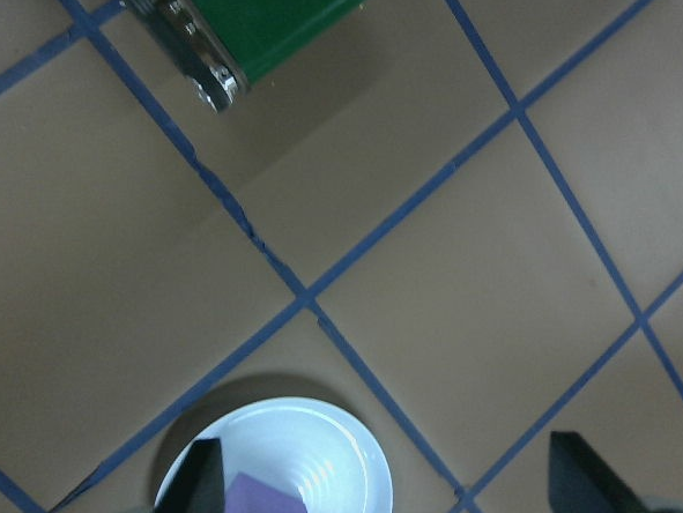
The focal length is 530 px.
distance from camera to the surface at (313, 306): 41.9 cm
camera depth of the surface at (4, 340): 35.8 cm
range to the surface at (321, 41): 40.2 cm
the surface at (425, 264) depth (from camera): 44.3 cm
